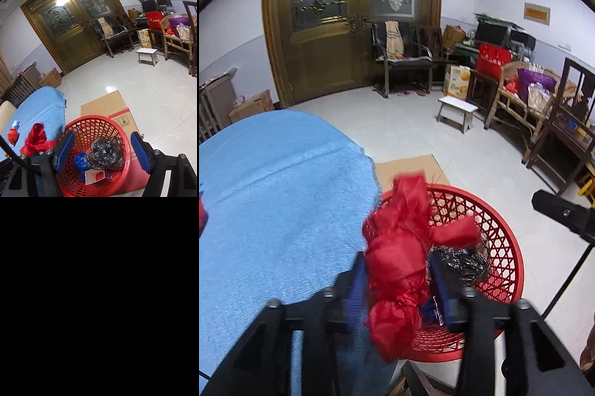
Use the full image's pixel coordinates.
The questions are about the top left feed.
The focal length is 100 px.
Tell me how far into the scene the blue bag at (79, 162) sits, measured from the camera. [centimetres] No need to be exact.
25cm.
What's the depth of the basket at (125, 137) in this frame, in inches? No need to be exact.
8in.
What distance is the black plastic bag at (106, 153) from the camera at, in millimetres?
218mm.
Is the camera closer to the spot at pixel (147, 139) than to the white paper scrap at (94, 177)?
No.
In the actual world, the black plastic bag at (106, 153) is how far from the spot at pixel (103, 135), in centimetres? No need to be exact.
9cm.
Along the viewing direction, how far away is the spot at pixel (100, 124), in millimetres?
279mm.
